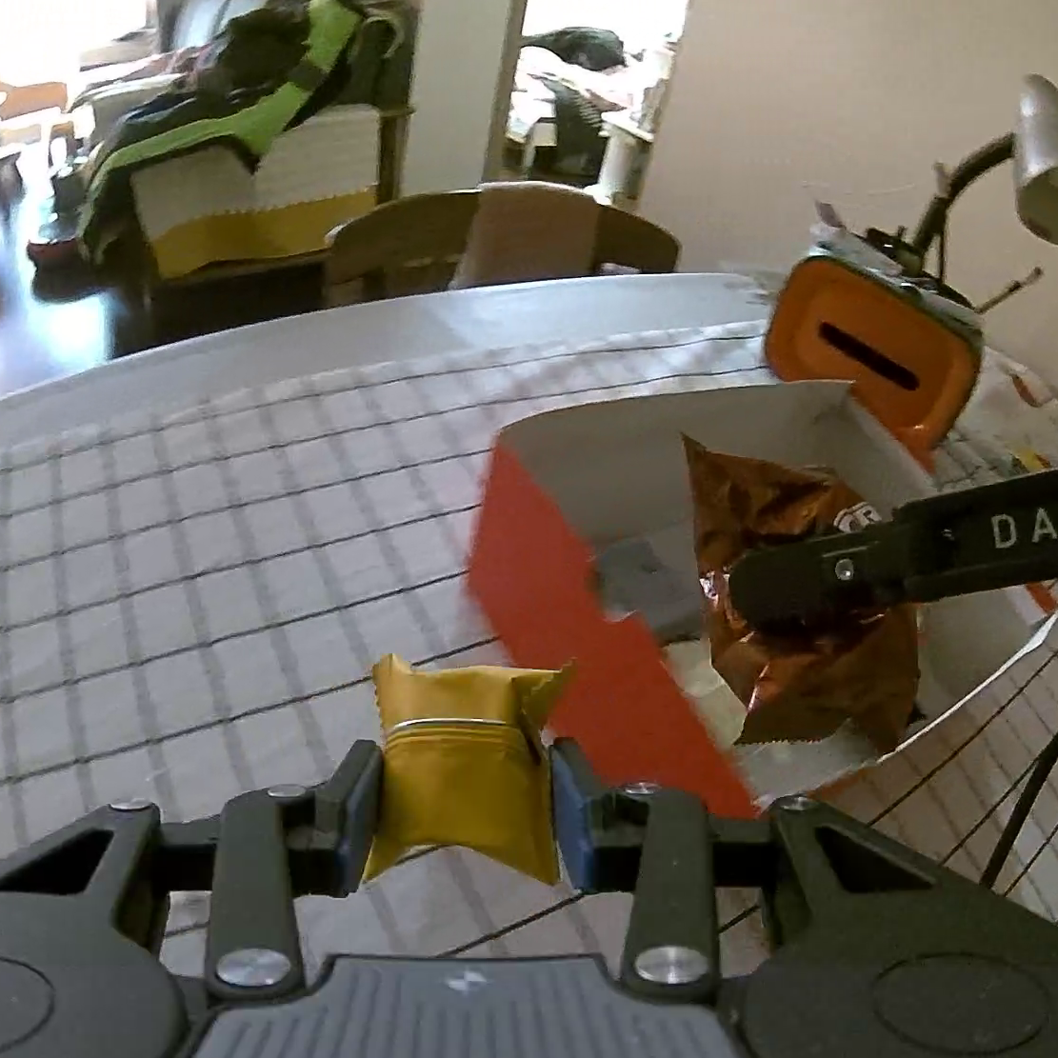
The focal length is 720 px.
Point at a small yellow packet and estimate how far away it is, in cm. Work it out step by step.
Position in the image: (469, 767)
Edge pixels: (464, 845), (471, 667)
Size in the image = sqrt((471 - 464)**2 + (845 - 667)**2) = 178 px
Real size ~ 3.6 cm
Depth = focal length * real size / size in the image = 720 * 3.6 / 178 = 14.6 cm
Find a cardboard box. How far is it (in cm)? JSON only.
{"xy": [579, 478], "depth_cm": 37.0}
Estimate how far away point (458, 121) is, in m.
1.859
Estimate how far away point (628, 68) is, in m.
2.846
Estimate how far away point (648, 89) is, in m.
2.678
